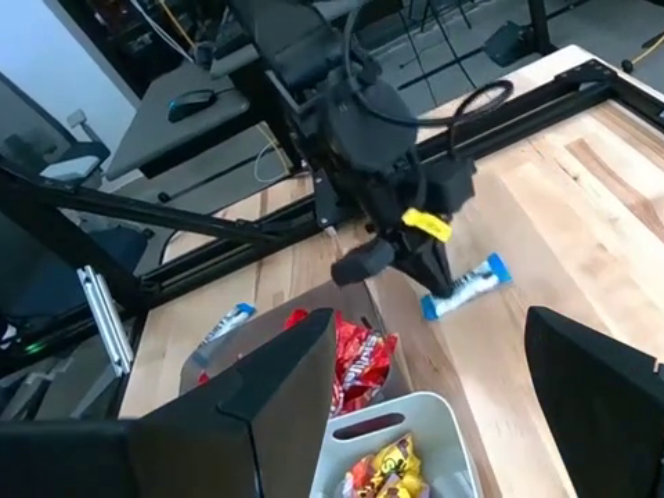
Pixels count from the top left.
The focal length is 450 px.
Along the image's horizontal, which way should someone push the slim blue-and-white candy bar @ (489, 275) to move it toward the red candy packet @ (365, 350), left or right?
Answer: left
If the photo were read like a map with north at the top, which of the slim blue-and-white candy bar or the red candy packet @ (365, 350) would be further south?
Answer: the red candy packet
If the camera wanted to lean toward the slim blue-and-white candy bar, which way would it lean, left or right?
Answer: right
